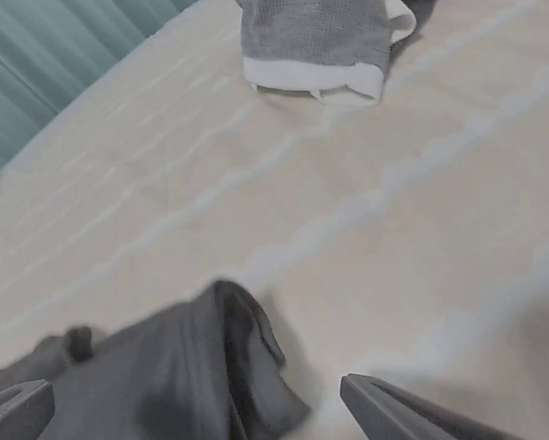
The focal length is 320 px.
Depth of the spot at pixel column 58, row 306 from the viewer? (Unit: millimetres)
229 millimetres
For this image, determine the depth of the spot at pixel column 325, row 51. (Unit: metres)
0.221 metres
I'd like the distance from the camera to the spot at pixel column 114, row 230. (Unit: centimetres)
25.7 centimetres
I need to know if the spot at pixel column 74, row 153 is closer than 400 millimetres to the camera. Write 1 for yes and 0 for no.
0
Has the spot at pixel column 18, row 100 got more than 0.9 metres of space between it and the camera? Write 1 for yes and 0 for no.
1
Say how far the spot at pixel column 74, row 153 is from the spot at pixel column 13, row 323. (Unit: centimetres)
35.5 centimetres
